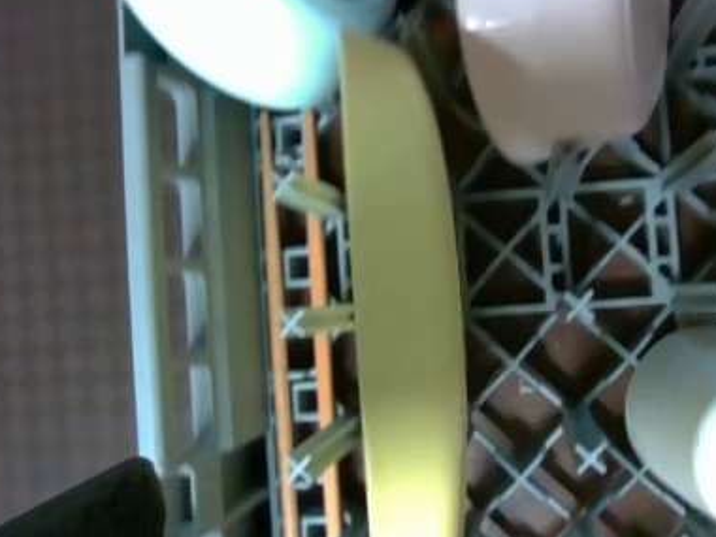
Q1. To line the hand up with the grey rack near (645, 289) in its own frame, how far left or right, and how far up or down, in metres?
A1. 0.094 m right; 0.054 m down

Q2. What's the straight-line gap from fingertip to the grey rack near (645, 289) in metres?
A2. 0.227 m

